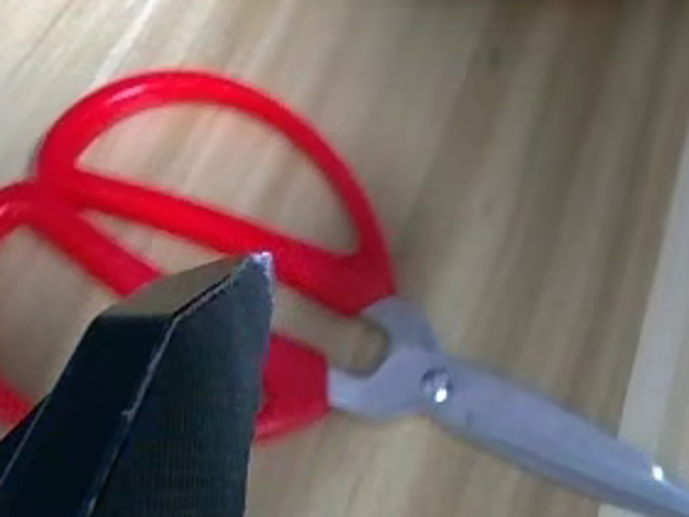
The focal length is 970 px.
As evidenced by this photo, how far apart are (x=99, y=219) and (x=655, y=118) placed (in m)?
0.134

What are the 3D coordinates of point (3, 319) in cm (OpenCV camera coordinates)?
(-6.9, 1.2, 20.8)

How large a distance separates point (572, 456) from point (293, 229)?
0.078m

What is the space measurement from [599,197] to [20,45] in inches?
5.66

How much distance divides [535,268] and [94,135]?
0.342 ft

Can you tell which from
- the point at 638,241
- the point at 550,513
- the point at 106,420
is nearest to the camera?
the point at 106,420

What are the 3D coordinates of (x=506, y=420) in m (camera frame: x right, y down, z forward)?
(0.032, 0.032, 0.194)

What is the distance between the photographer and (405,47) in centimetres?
24.3

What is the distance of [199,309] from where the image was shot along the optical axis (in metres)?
0.087

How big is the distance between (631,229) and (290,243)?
78 millimetres

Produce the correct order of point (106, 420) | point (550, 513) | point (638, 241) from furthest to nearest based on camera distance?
1. point (638, 241)
2. point (550, 513)
3. point (106, 420)

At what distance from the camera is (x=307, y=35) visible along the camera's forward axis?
0.801ft

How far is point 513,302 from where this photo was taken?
20.9cm

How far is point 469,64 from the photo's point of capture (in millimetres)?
240

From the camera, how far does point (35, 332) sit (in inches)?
8.13

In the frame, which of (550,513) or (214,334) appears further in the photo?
(550,513)

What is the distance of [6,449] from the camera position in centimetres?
7.4

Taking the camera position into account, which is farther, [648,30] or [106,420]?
[648,30]

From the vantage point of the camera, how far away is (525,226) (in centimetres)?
21.8

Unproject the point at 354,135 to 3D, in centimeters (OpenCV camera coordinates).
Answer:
(0.2, -2.9, 23.0)

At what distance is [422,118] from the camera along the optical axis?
0.232 metres

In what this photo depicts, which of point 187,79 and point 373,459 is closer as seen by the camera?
point 373,459

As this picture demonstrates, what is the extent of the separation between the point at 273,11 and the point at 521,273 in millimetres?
95
